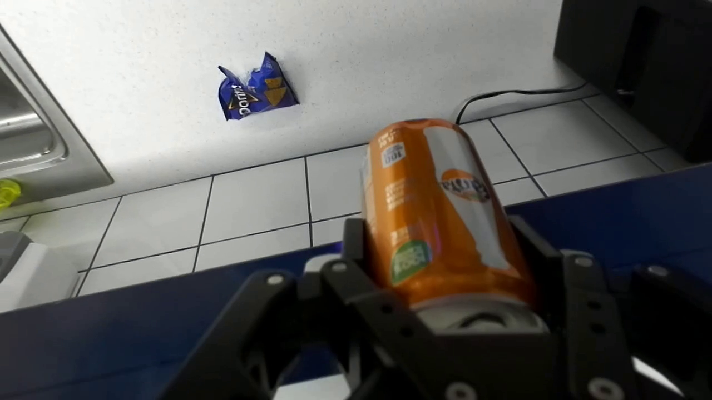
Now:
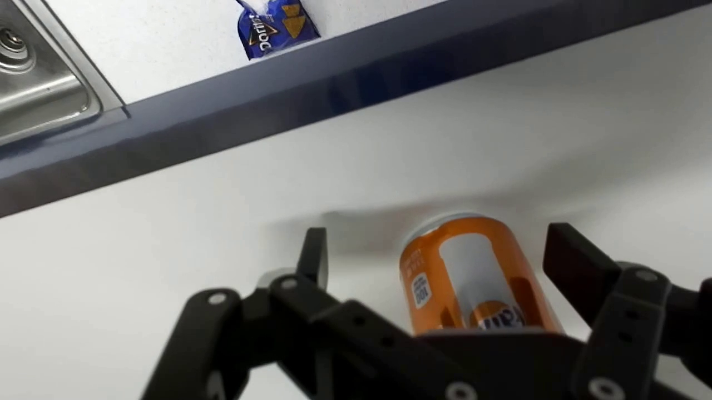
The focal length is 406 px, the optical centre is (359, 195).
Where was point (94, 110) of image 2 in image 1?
[58, 153]
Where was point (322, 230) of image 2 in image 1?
out of view
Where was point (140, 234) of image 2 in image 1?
out of view
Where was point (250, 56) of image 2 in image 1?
[228, 117]
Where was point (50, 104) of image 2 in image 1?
[9, 140]
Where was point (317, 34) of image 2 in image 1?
[296, 102]
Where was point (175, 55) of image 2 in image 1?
[151, 108]
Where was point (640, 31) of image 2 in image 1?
hidden
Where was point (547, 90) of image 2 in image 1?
hidden
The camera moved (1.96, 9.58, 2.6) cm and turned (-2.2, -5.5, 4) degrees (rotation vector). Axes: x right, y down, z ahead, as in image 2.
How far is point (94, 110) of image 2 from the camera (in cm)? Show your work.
Match in image 1: (58, 153)
Lens distortion: small
Corrected for the turn = (58, 153) rotated by (2.2, 5.5, -4) degrees = (111, 159)
Parallax in y = 159 - 110 = 49 px
Pixels from centre = 159 - 195 = -36 px
Depth = (focal length × move down - pixels from centre × move ahead) / parallax = (406 × 9.58 - (-36) × 2.6) / 49 = (3889.48 - (-93.6)) / 49 = 3983.08 / 49 = 81.3 cm
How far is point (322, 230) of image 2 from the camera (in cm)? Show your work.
Match in image 1: out of view, so can't triangulate
Depth by eye ≈ 15.6 cm
